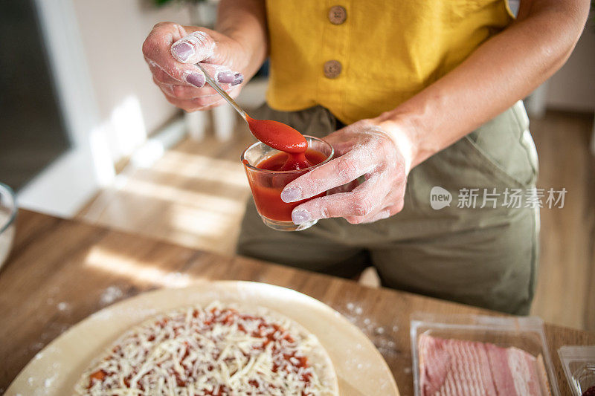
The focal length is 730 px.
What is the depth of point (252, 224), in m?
0.904
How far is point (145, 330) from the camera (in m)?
0.735
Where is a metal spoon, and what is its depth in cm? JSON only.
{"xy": [222, 93], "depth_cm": 63.7}
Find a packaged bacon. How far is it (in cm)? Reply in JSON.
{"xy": [480, 356], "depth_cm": 68.5}
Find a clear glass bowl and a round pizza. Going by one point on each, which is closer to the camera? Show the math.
Clear glass bowl: at (277, 183), depth ≈ 61.4 cm
Round pizza: at (213, 356), depth ≈ 71.8 cm
Comparison: 61.4 < 71.8
Closer: clear glass bowl
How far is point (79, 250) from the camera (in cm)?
87.4
